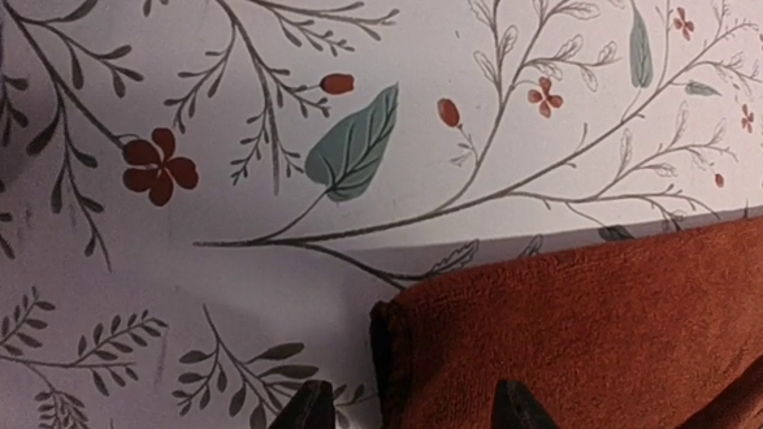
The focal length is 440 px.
Please report the distance between the lens and the orange cloth located at x=659, y=347. No need to be exact.

141 millimeters

Sideways, where's the orange cloth located at x=659, y=347 compared to the fingertips? No need to be exact.

93 millimeters right

